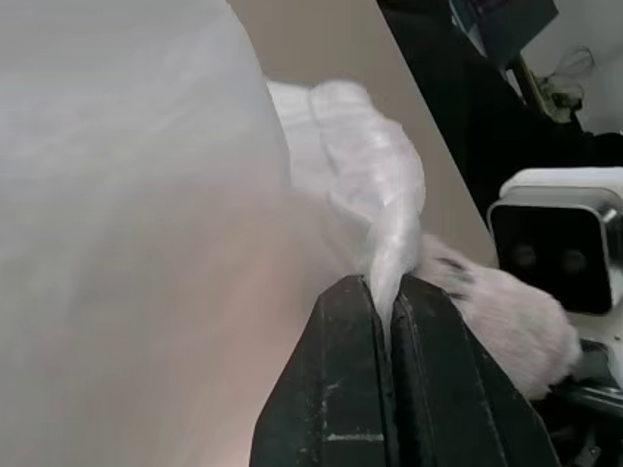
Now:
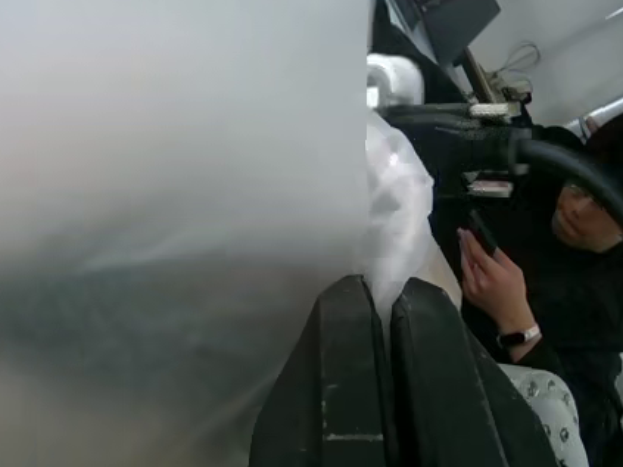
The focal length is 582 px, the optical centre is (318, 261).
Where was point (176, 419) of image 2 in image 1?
hidden
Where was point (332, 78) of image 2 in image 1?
moved
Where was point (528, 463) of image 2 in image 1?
on the gripper
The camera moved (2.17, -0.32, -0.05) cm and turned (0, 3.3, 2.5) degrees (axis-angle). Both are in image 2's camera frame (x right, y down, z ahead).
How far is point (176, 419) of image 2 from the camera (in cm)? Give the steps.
Match in image 1: hidden, so can't triangulate
Depth by eye ≈ 9.6 cm
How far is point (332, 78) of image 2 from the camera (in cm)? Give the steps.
Match in image 1: it moved, so can't triangulate
Depth by eye ≈ 7.6 cm
